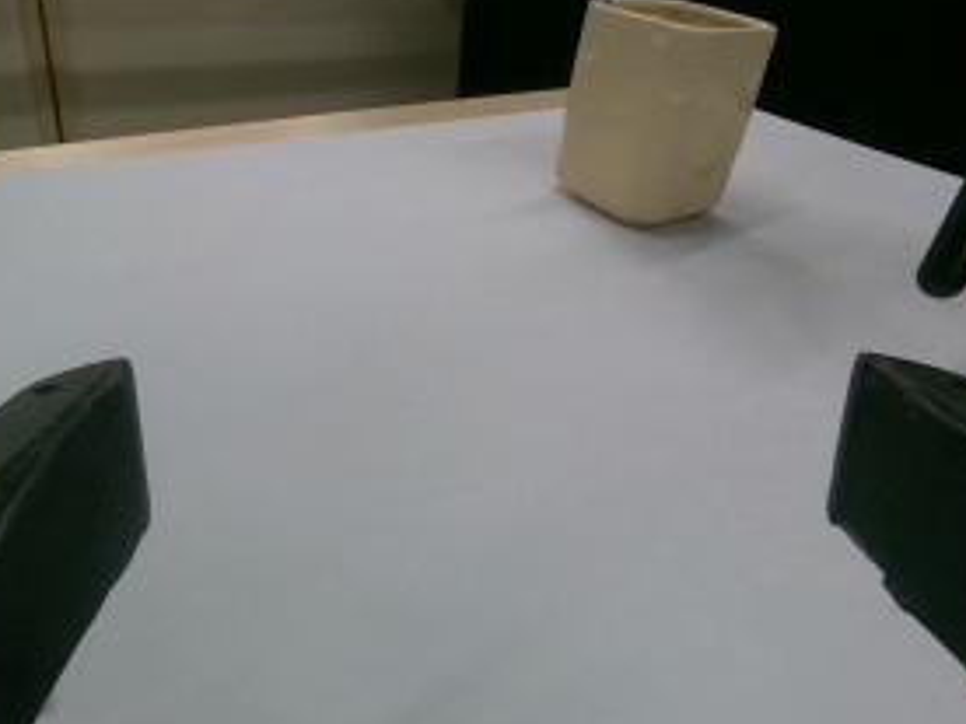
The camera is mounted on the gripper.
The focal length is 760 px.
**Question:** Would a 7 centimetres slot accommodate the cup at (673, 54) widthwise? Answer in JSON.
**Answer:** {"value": false}

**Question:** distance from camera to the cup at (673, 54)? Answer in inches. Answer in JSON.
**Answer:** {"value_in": 14.6}

